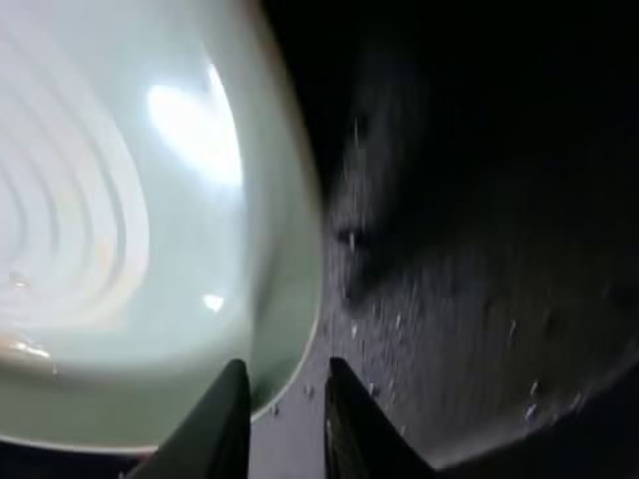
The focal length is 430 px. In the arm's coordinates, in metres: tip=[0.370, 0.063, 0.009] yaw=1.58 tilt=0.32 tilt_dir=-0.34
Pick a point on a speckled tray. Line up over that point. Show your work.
Speckled tray: at (499, 265)
Going straight down, the gripper lands at: (288, 339)
Offset right in the picture ~ 0.041 m
Offset up in the picture ~ 0.030 m
Picture right, in the arm's axes = (cos(yaw), sin(yaw)) = (cos(1.58), sin(1.58)) = (-0.009, 1.000)
Picture up, in the arm's axes = (-sin(yaw), cos(yaw)) = (-1.000, -0.009)
Move = offset right * picture right + offset up * picture up = 0.041 * (-0.009, 1.000) + 0.030 * (-1.000, -0.009) = (-0.030, 0.041) m
New position = tip + move = (0.370, 0.063) + (-0.030, 0.041) = (0.340, 0.104) m
Length of the move = sqrt((-0.030)**2 + 0.041**2) = 0.051 m
Lined up before moving (within 0.02 m)? 0.051 >= 0.02, so no
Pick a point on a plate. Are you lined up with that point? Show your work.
Plate: at (60, 200)
Going straight down, the gripper lands at: (288, 339)
Offset right in the picture ~ -0.051 m
Offset up in the picture ~ 0.032 m
Picture right, in the arm's axes = (cos(yaw), sin(yaw)) = (cos(1.58), sin(1.58)) = (-0.009, 1.000)
Picture up, in the arm's axes = (-sin(yaw), cos(yaw)) = (-1.000, -0.009)
Move = offset right * picture right + offset up * picture up = -0.051 * (-0.009, 1.000) + 0.032 * (-1.000, -0.009) = (-0.032, -0.051) m
New position = tip + move = (0.370, 0.063) + (-0.032, -0.051) = (0.338, 0.012) m
Length of the move = sqrt((-0.032)**2 + (-0.051)**2) = 0.060 m
Lined up (within 0.02 m)? 0.060 >= 0.02, so no
